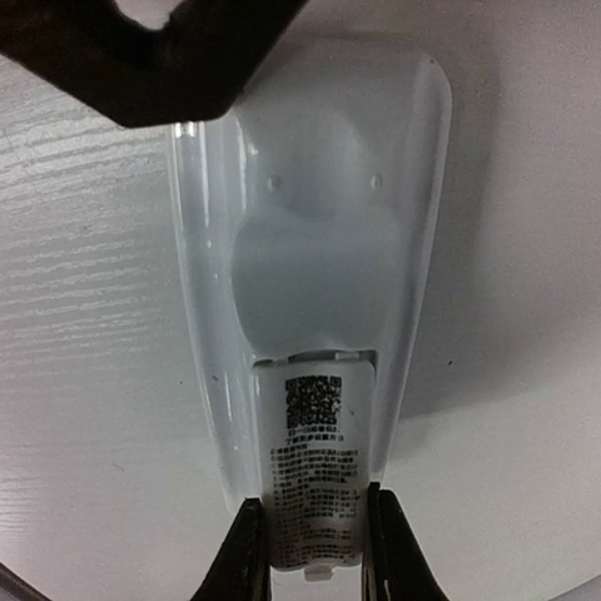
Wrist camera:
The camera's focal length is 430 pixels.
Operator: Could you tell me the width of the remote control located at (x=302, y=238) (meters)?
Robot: 0.057 m
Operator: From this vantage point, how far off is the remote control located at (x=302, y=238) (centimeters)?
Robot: 7.1 cm
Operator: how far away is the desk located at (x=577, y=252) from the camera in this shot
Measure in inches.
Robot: 4.2 in
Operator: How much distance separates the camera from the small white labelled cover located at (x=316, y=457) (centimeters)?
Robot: 8.1 cm
